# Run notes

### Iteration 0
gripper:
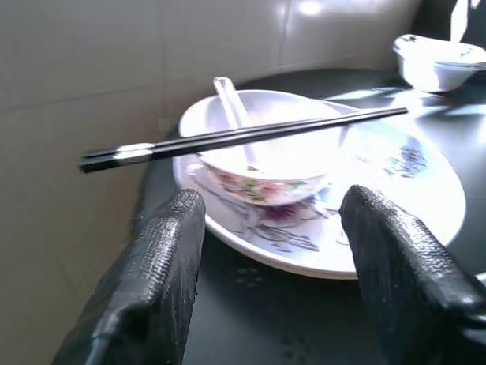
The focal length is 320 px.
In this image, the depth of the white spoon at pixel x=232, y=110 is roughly 275 mm.

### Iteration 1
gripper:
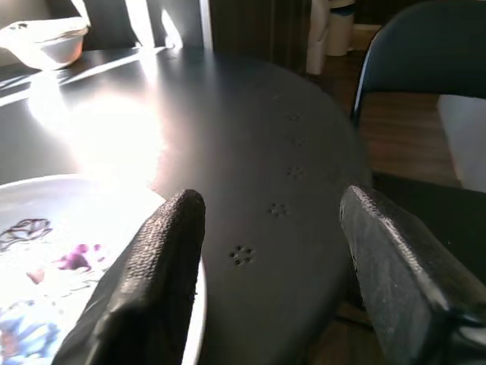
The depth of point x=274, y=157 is 307 mm.
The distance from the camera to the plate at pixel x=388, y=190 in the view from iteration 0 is 249 mm.
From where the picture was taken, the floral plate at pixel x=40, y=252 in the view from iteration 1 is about 206 mm away.
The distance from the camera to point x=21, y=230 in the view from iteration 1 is 215 mm.
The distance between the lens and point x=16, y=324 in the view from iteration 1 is 173 mm.
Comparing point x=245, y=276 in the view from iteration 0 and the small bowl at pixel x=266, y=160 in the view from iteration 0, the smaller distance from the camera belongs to point x=245, y=276 in the view from iteration 0.
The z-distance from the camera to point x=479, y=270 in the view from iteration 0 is 200 mm.
